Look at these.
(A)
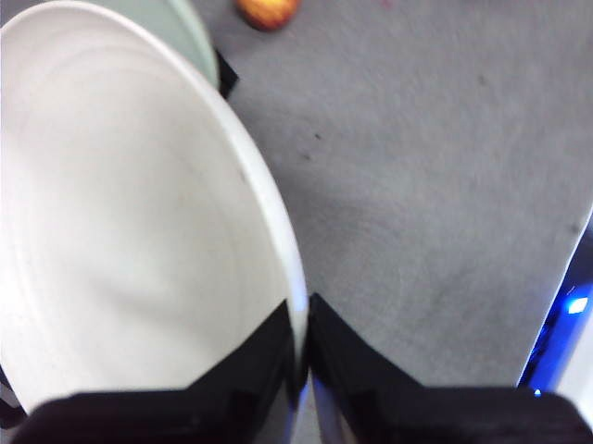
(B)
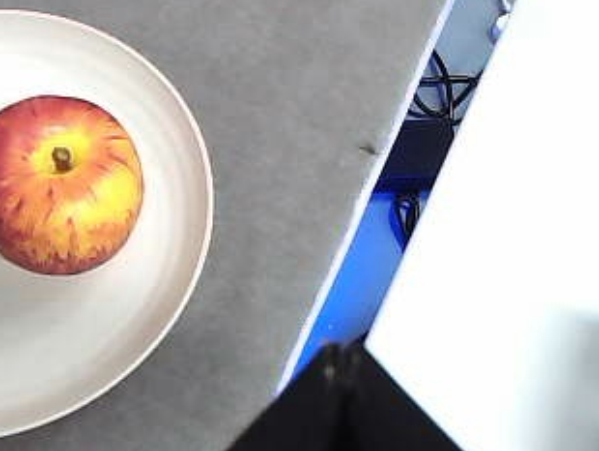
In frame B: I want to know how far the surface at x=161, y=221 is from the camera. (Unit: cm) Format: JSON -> {"estimate_cm": 41.7}
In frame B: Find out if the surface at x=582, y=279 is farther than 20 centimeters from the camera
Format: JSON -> {"estimate": true}
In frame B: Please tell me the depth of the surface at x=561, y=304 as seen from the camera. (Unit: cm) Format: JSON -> {"estimate_cm": 42.2}
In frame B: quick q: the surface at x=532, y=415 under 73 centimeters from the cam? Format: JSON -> {"estimate": true}
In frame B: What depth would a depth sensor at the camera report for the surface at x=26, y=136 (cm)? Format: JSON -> {"estimate_cm": 36.9}
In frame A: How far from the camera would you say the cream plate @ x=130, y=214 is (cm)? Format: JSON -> {"estimate_cm": 17.9}
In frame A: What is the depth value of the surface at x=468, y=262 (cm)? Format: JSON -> {"estimate_cm": 37.9}
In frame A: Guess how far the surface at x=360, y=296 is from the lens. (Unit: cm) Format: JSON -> {"estimate_cm": 39.5}
